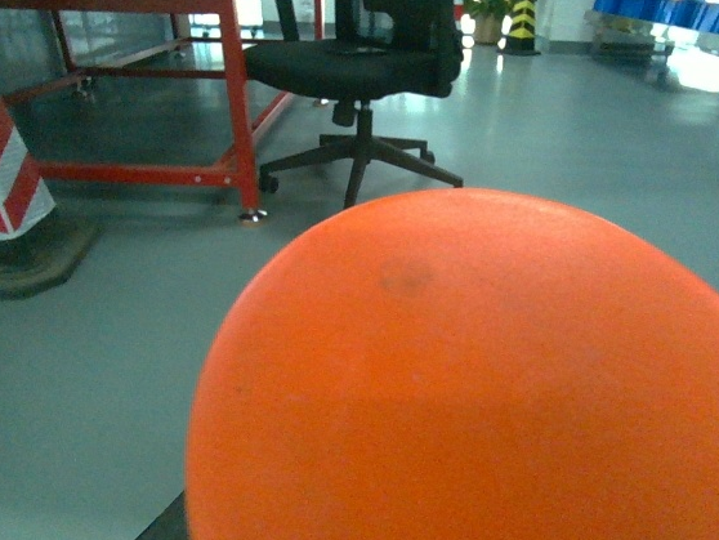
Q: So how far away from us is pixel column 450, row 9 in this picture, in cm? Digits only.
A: 126.4
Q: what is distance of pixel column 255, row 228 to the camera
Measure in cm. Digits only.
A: 142.7
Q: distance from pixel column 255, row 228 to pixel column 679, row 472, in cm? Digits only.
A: 140.7
